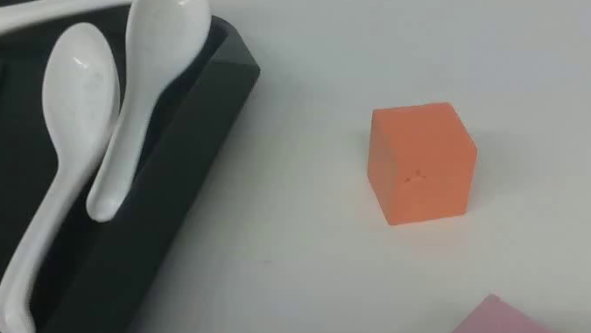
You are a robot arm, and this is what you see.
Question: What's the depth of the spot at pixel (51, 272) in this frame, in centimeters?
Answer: 30.5 centimeters from the camera.

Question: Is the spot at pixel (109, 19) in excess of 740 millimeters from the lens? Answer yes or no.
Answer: no

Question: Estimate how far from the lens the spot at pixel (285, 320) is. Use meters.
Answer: I'd say 0.296 meters.

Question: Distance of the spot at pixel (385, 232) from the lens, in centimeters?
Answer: It's roughly 33.2 centimeters from the lens.

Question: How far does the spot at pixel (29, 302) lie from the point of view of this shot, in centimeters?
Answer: Roughly 28.5 centimeters from the viewpoint.

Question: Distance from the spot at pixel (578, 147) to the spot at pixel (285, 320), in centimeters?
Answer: ~17.2 centimeters

